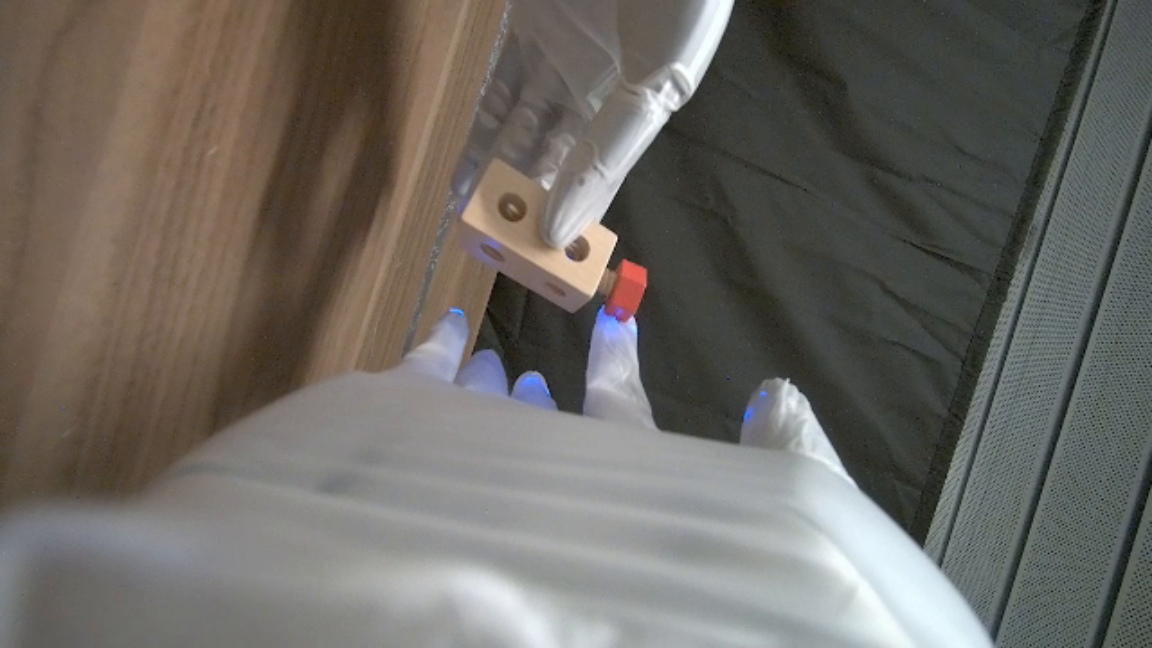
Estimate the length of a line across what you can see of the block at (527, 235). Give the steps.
Physical size: about 5.1 cm
Endpoints: (470, 198), (600, 282)
Apparent size = sqrt((600 - 470)^2 + (282 - 198)^2) = 155 px
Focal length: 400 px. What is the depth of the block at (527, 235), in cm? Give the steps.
Distance = focal length * physical size / apparent size = 400 * 5.1 / 155 = 13.2 cm
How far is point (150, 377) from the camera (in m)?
0.154
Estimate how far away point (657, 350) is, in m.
0.653
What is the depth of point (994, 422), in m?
1.210
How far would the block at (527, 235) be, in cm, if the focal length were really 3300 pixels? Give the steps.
Distance = focal length * physical size / apparent size = 3300 * 5.1 / 155 = 108.6 cm
